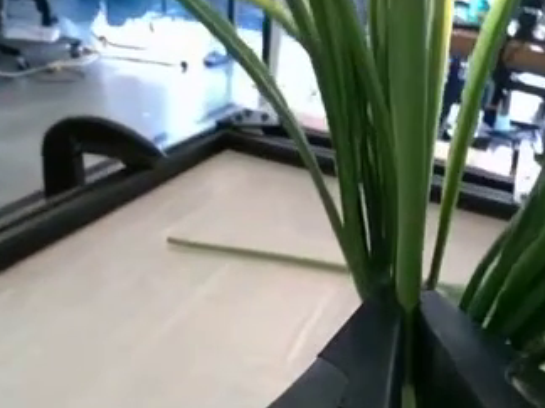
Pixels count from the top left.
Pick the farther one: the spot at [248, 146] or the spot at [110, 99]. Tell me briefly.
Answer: The spot at [110, 99], I'd say.
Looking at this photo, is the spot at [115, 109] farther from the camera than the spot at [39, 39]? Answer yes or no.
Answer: No
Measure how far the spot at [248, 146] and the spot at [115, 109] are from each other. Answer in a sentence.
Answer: My estimate is 290.3cm.
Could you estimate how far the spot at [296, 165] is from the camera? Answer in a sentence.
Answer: The spot at [296, 165] sits about 52.3cm away.
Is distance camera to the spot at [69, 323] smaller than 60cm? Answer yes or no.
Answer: Yes
